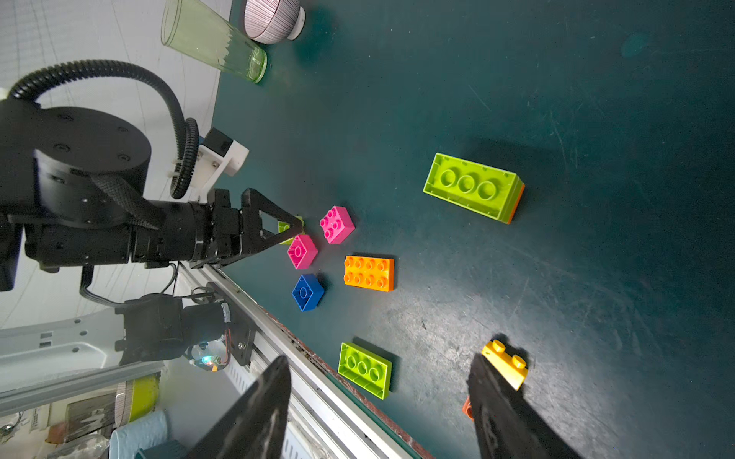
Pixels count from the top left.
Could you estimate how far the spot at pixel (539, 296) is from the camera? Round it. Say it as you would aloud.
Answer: twenty centimetres
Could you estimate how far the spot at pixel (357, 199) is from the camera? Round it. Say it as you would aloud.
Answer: thirty-two centimetres
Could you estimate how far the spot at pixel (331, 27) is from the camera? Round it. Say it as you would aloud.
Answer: thirty-eight centimetres
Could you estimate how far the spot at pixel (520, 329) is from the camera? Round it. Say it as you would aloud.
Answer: twenty centimetres
